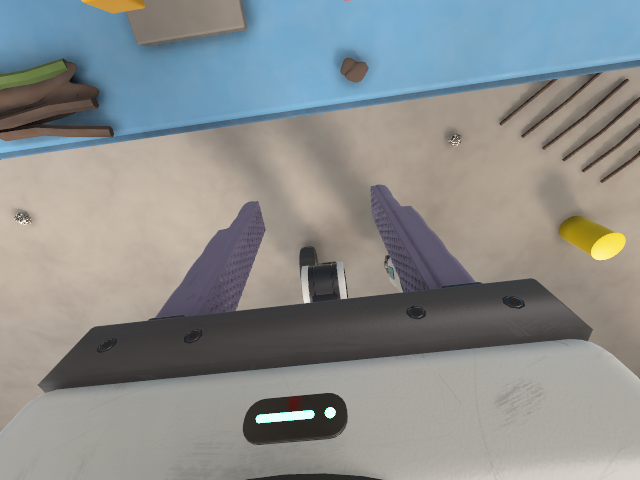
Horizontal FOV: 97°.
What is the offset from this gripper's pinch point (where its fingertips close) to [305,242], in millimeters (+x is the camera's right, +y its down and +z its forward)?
(-56, 33, 929)

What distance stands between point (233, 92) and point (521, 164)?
99.9 cm

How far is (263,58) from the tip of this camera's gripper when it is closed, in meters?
0.415

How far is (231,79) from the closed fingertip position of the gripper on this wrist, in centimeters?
42.4

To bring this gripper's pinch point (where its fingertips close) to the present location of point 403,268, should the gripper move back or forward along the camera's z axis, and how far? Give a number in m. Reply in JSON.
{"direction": "back", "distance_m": 0.081}

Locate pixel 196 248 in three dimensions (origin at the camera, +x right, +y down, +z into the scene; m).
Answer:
(-0.503, 0.035, 1.144)

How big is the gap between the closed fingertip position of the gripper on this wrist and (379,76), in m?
0.414

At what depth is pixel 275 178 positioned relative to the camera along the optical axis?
1012mm

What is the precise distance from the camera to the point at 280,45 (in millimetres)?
479

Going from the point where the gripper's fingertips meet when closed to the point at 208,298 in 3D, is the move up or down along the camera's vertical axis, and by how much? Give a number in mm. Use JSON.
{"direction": "down", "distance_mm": 46}

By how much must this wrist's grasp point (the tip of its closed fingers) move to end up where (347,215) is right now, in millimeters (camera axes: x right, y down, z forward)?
(109, -71, 875)

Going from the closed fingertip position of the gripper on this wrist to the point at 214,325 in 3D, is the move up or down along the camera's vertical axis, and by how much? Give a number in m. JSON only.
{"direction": "down", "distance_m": 0.047}

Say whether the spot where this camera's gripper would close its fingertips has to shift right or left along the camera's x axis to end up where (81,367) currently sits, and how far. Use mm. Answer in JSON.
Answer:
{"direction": "left", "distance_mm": 57}

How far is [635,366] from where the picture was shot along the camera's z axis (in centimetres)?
151.4

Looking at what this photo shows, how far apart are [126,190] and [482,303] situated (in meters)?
1.229

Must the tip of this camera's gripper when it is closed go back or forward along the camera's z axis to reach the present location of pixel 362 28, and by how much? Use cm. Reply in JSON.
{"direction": "forward", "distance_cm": 26.2}

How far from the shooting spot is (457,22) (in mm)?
466

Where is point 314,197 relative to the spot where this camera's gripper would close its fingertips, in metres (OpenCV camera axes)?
(-0.018, -0.135, 0.840)

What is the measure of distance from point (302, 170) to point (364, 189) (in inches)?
9.32

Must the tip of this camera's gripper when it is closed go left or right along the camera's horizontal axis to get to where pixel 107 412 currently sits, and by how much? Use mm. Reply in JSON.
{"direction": "left", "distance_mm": 41}
